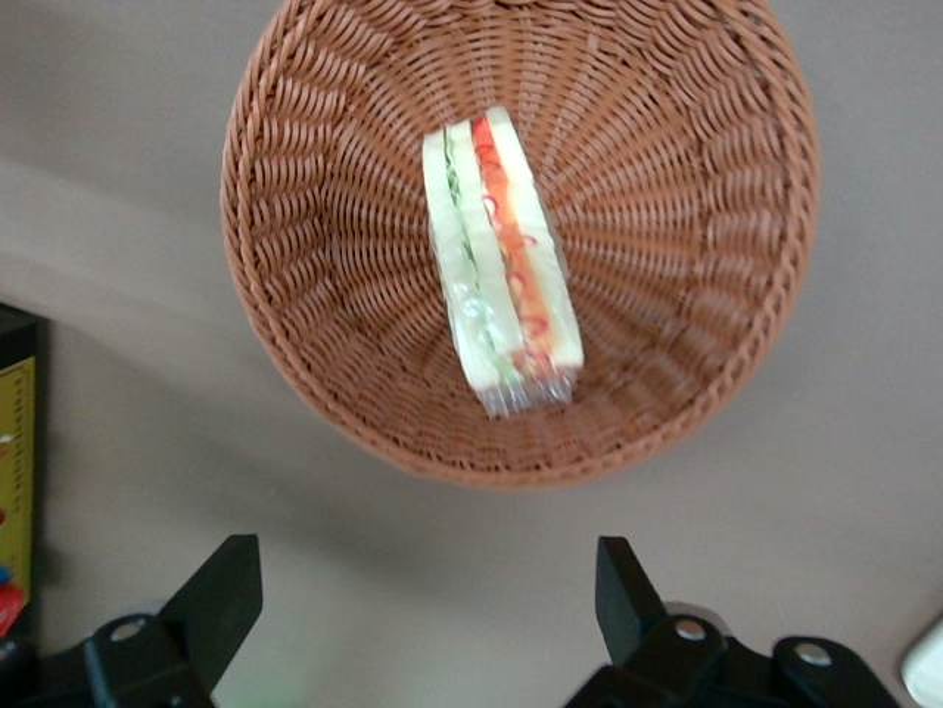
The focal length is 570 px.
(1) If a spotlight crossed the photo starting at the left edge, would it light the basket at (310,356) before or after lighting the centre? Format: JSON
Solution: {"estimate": "before"}
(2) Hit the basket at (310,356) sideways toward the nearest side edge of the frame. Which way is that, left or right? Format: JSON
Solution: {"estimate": "left"}
